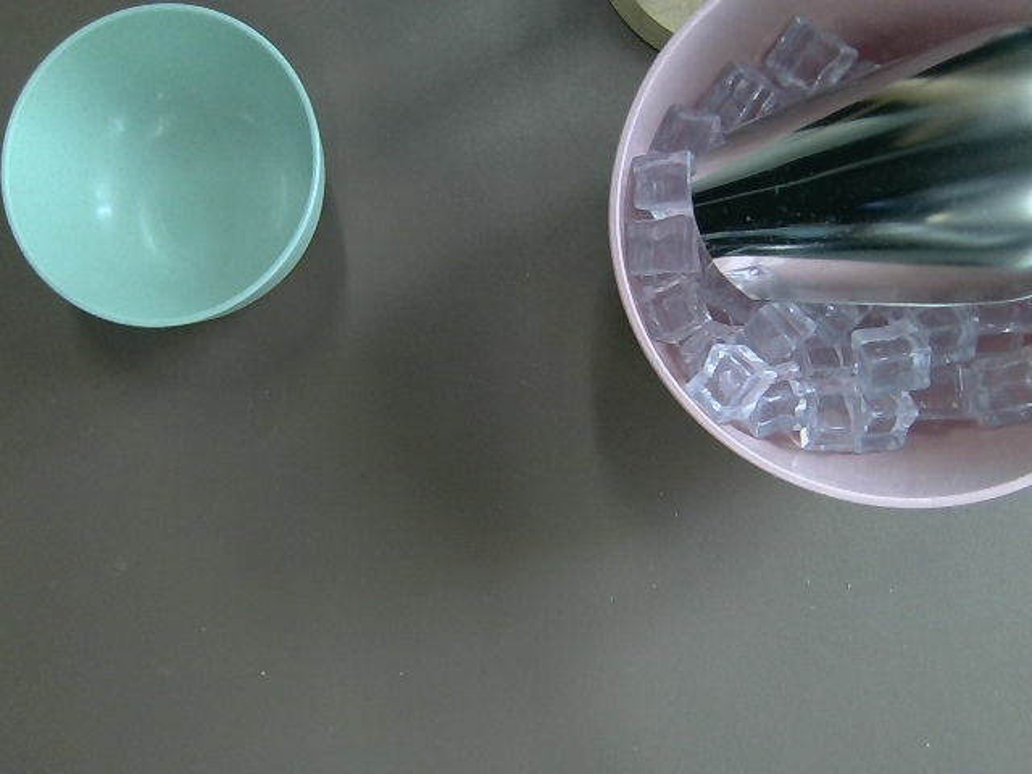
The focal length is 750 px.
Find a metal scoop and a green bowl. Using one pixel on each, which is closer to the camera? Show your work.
Metal scoop: at (882, 192), depth ≈ 25.0 cm
Green bowl: at (163, 176), depth ≈ 35.1 cm
Comparison: 25.0 < 35.1
Answer: metal scoop
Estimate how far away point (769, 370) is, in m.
0.28
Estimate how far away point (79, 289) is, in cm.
31.0
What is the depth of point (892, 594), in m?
0.34
